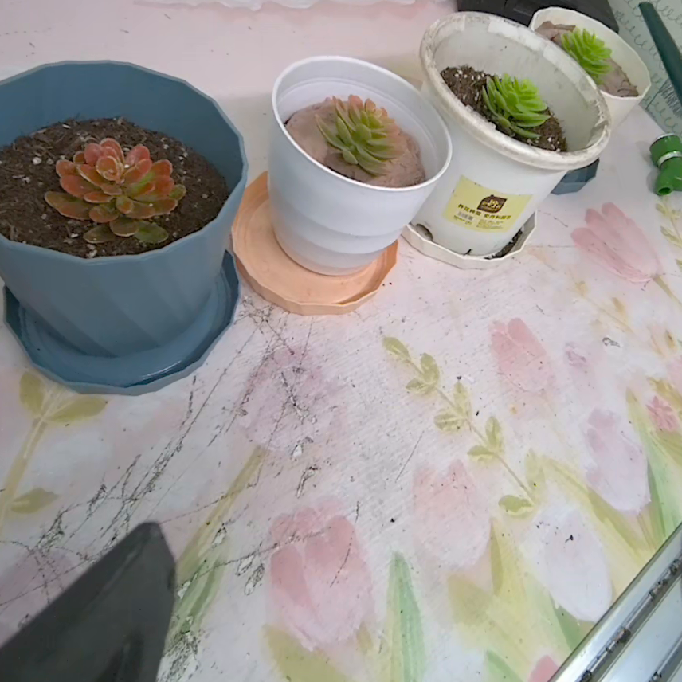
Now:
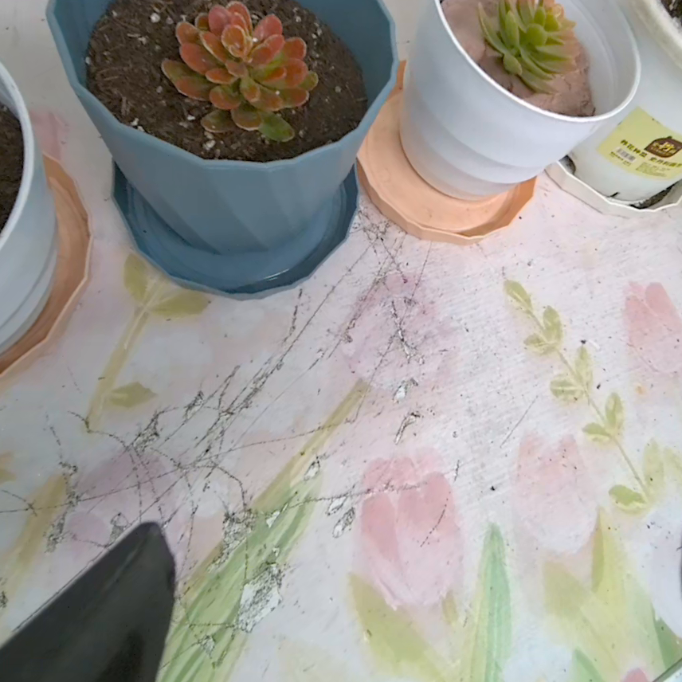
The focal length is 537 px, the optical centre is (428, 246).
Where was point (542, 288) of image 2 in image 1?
[416, 338]
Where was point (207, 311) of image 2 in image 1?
[105, 410]
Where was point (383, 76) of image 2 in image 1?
[237, 178]
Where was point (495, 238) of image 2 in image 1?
[370, 303]
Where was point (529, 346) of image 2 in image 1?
[411, 390]
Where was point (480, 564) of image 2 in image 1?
[388, 591]
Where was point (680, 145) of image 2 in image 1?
[502, 200]
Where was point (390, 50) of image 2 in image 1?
[241, 158]
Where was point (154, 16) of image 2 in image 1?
[36, 159]
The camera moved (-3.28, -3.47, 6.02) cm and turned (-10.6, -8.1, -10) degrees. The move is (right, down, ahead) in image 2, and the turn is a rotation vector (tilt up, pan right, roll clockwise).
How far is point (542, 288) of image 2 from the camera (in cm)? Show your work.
In image 1: (416, 338)
Lens distortion: small
Corrected for the turn = (416, 338) rotated by (10.6, 8.1, 10) degrees = (485, 241)
Parallax in x = 485 - 542 = -57 px
Pixels from centre = 485 - 428 = 57 px
Depth = (focal length * move right - pixels from centre * move ahead) / parallax = (537 * (-3.28) - 57 * 6.02) / (-57) = (-1761.36 - 343.14) / (-57) = -2104.5 / (-57) = 36.9 cm
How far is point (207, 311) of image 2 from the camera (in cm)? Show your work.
In image 1: (105, 410)
Lens distortion: small, but non-square pixels can throw off triangulation
Estimated depth ≈ 30.1 cm
